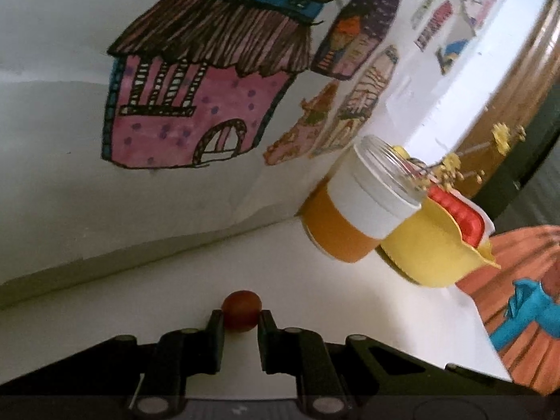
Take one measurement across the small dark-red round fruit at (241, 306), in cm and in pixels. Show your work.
Actual size ≈ 2.4 cm
Opposite edges: (238, 290), (246, 331)
Size in the image = √((246 - 238)² + (331 - 290)²) = 42 px
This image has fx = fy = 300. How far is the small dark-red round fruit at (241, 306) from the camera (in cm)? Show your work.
Distance from the camera = focal length × actual size / size in the image = 300 × 2.4 / 42 = 17.1 cm
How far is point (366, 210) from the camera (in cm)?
23.7
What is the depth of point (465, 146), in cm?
36.7
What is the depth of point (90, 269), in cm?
14.1
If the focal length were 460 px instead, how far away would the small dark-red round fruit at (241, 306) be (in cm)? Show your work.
Distance from the camera = focal length × actual size / size in the image = 460 × 2.4 / 42 = 26.3 cm
